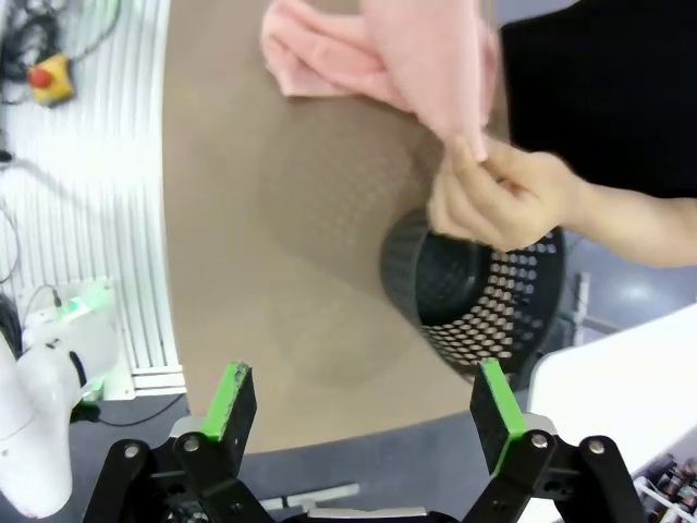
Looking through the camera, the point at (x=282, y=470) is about 1.6 m away.
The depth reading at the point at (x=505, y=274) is 0.6 m.
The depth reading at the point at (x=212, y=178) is 0.6 m.
